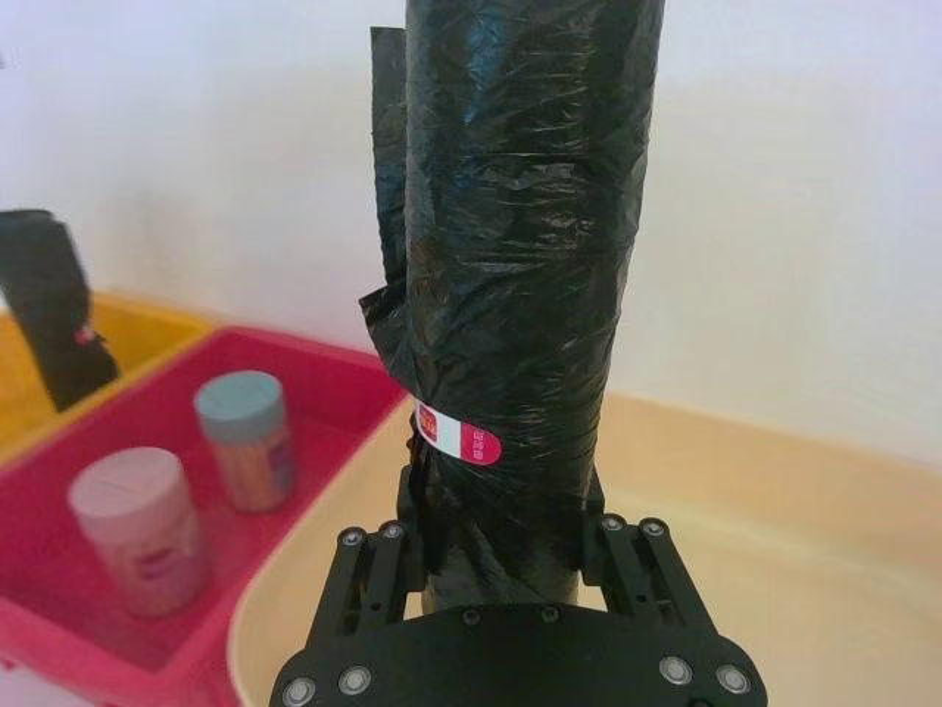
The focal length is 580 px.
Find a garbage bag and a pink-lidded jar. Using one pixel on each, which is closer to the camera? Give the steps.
Garbage bag: pixel (532, 95), depth ≈ 9.7 cm
Pink-lidded jar: pixel (133, 507), depth ≈ 27.6 cm
Depths: 9.7 < 27.6
Closer to the camera: garbage bag
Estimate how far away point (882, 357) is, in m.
0.31
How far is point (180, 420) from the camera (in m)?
0.41
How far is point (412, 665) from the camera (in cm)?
10.2
